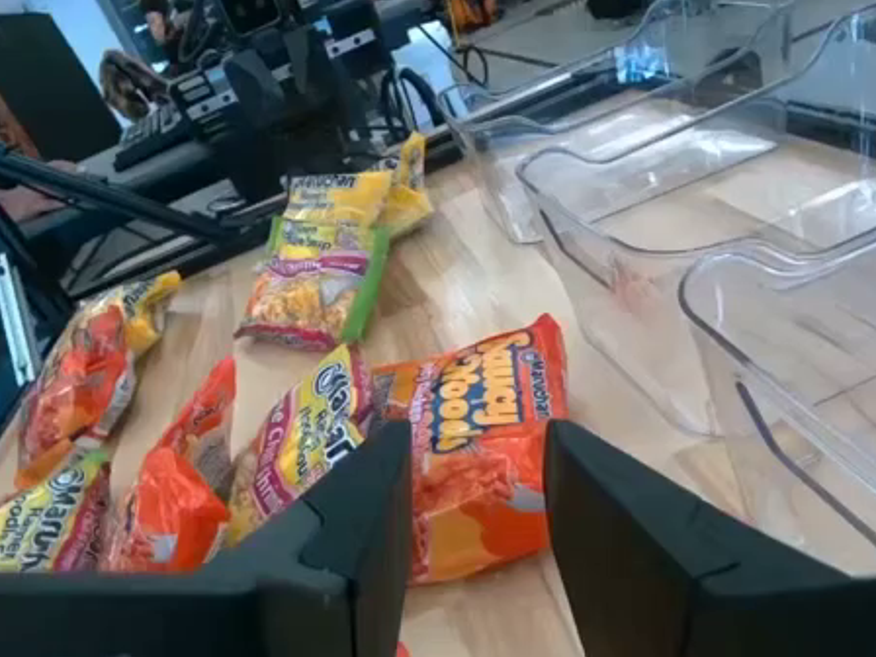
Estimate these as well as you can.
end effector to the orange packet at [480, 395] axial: 18.8 centimetres
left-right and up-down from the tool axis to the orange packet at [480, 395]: 1.8 centimetres right, 8.1 centimetres down
